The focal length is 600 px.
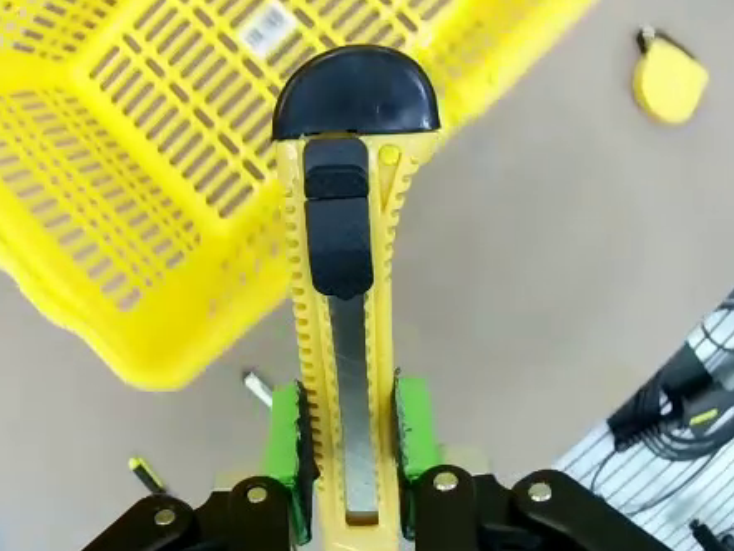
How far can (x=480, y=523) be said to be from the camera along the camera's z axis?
0.327 feet

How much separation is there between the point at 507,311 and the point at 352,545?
0.359m

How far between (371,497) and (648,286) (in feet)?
1.387

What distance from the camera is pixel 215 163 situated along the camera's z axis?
1.448ft

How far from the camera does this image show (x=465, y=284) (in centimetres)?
47.9

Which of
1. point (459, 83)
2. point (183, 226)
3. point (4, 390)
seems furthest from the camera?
point (4, 390)

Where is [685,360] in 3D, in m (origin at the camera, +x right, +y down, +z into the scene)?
(0.381, 0.105, 0.647)

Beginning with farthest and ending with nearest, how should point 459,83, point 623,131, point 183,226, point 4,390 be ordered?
point 4,390
point 623,131
point 183,226
point 459,83

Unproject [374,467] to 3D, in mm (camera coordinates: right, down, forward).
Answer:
(2, 47, 142)

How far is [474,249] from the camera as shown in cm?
47.2

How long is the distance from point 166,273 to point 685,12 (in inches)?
18.11

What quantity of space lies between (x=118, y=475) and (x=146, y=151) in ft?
1.000

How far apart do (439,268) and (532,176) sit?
10.3 centimetres

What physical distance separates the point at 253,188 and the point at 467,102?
9.26 inches

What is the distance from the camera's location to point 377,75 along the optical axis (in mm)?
114

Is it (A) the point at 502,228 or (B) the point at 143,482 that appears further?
(B) the point at 143,482

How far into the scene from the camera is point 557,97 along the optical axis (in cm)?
44.4

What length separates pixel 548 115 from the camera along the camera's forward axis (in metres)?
0.447

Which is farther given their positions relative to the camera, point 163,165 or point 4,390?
point 4,390

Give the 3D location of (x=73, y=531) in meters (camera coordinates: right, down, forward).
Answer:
(-0.295, 0.272, 0.532)

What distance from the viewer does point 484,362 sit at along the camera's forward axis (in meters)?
0.497

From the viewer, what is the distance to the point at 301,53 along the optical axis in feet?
1.384
